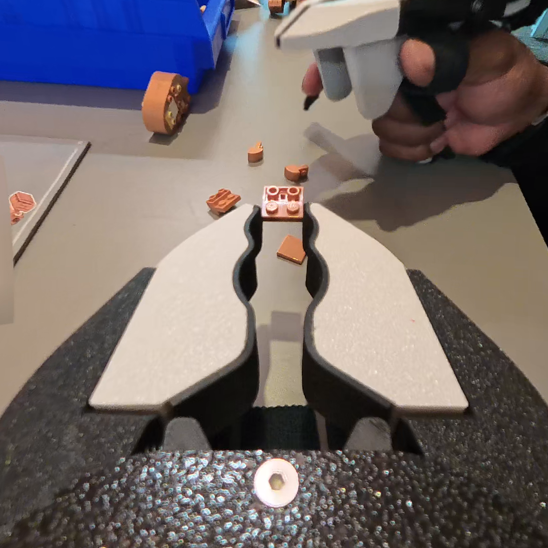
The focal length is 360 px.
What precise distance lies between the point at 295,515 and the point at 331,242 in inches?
2.72

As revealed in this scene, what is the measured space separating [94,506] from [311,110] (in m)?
0.315

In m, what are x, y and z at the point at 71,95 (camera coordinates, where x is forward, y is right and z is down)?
(0.299, -0.175, -0.156)

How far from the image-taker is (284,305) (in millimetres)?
198

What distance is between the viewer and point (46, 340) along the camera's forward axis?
0.182 m

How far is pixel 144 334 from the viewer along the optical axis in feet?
0.255

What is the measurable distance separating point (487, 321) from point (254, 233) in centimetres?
15.0

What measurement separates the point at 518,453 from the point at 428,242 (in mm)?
185

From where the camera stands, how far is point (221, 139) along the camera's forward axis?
274 mm

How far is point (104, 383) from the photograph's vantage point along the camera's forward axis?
0.226 ft

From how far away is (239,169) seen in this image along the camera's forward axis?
0.842ft

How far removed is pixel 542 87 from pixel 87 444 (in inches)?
11.21

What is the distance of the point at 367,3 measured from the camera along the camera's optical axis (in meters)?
0.150

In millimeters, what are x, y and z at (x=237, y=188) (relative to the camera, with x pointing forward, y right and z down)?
(245, -26, -61)

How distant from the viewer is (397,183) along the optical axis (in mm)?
256

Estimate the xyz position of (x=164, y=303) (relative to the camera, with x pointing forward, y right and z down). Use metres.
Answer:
(0.085, -0.025, 0.006)

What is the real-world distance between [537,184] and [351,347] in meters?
0.287

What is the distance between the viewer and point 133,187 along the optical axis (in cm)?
24.2
